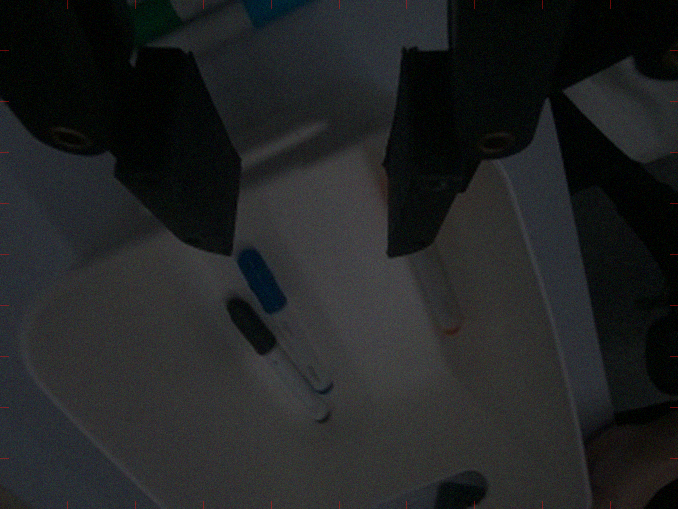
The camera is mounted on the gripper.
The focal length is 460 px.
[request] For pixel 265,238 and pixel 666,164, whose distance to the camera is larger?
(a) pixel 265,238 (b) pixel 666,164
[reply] (b)
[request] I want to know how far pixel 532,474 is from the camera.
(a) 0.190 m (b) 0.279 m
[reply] (b)
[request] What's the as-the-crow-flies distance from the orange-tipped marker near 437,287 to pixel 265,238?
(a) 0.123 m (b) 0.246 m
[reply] (a)
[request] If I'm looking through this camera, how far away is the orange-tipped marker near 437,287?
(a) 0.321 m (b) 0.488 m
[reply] (a)
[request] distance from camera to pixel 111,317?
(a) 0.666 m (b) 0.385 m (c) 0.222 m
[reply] (c)
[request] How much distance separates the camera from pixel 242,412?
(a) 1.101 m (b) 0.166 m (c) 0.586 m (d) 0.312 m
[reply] (d)
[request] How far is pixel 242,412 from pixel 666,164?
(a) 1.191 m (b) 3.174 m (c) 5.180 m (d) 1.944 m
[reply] (a)
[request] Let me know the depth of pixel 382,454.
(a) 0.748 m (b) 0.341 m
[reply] (b)
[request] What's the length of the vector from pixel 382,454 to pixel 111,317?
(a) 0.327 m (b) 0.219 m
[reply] (b)
